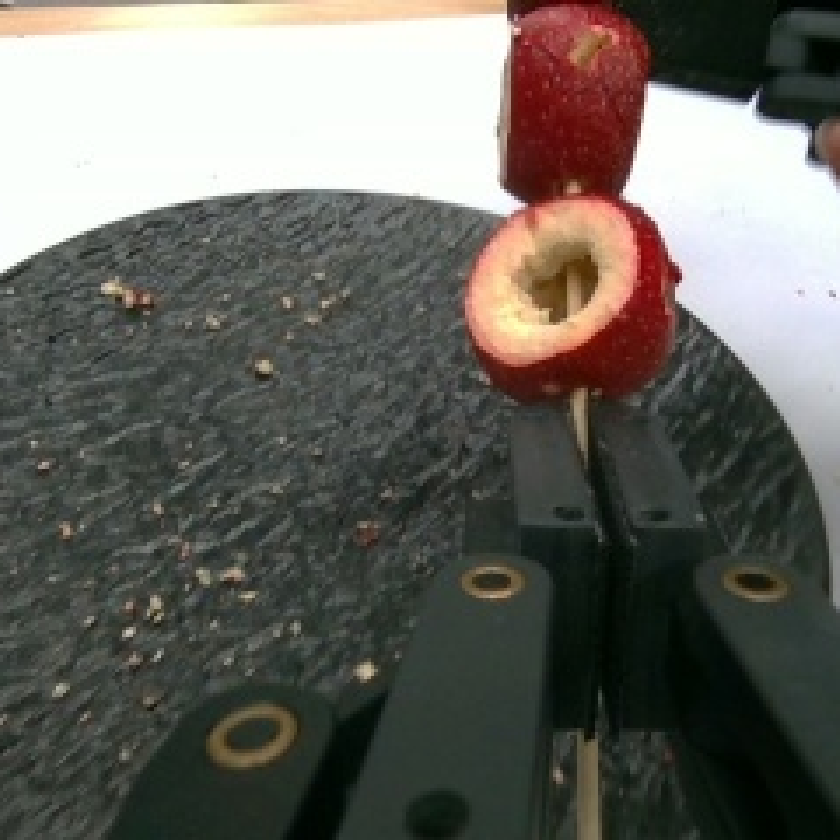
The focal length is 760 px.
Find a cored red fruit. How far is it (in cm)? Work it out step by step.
Position in the image: (547, 351)
Edges: (467, 299), (673, 299)
Apparent size = 673 - 467 = 206 px
Real size ~ 2.7 cm
Depth = focal length * real size / apparent size = 760 * 2.7 / 206 = 10.0 cm
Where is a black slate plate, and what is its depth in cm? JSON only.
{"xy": [138, 526], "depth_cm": 15.7}
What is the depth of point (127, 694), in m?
0.13
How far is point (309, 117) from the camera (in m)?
0.33
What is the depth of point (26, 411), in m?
0.17
